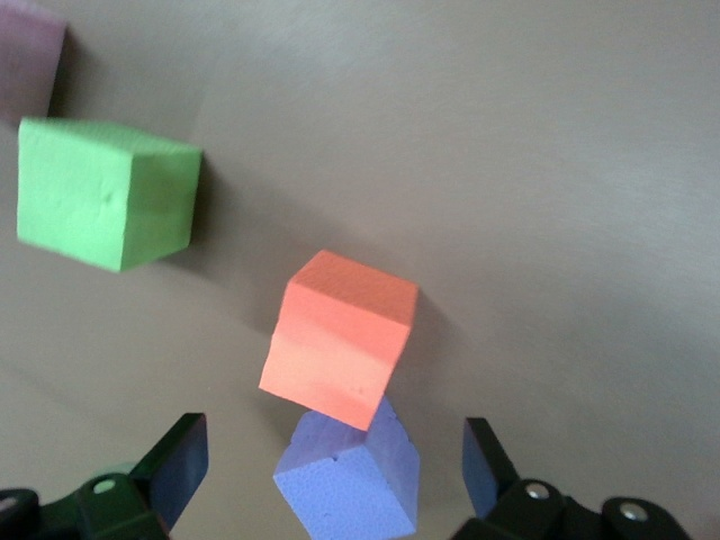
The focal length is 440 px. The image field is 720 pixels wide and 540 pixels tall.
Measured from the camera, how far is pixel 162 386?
1.001 ft

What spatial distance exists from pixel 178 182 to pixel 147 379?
0.150 metres

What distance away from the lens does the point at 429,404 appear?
10.76 inches

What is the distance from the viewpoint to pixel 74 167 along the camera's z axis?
204 millimetres

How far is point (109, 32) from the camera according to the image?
0.242m

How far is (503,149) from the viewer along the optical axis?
0.224m

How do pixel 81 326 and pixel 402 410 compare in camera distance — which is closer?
pixel 402 410

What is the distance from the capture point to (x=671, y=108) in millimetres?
206

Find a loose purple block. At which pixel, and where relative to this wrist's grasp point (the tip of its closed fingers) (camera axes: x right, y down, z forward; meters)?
[351,478], offset (0.004, 0.045, 0.063)

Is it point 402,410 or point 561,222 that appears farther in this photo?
point 402,410

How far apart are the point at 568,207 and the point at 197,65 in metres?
0.215

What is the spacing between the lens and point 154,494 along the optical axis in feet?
0.376

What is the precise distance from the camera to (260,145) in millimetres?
246

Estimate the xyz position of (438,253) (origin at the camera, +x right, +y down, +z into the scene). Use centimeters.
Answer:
(4.2, -1.2, 24.5)

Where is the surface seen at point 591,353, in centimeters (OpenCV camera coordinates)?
(12.9, 4.5, 24.6)

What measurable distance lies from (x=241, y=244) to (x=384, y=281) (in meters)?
0.092

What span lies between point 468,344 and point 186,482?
0.172 metres
